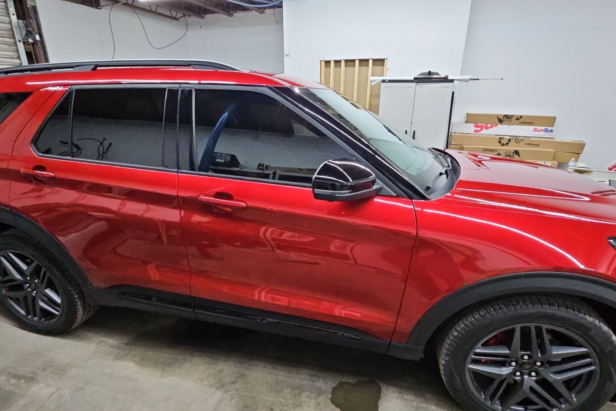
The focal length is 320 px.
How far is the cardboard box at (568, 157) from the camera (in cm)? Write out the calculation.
Edges: (553, 156), (579, 158)
Actual span ~ 35.2 cm
Span in the image = sqrt((579 - 553)**2 + (158 - 156)**2) = 26 px
Depth = focal length * actual span / span in the image = 320 * 35.2 / 26 = 433.2 cm
